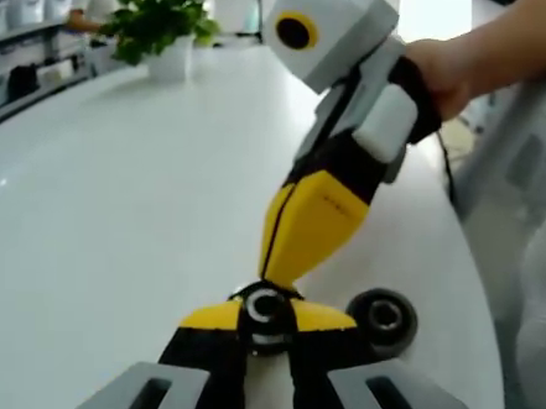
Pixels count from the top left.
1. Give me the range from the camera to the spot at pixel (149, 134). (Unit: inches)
Approx. 13.6in
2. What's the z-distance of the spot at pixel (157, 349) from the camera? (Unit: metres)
Approx. 0.119m
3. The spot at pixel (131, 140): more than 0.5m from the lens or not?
No
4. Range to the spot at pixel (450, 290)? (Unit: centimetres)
Approx. 14.8cm
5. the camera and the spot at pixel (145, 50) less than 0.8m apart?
Yes
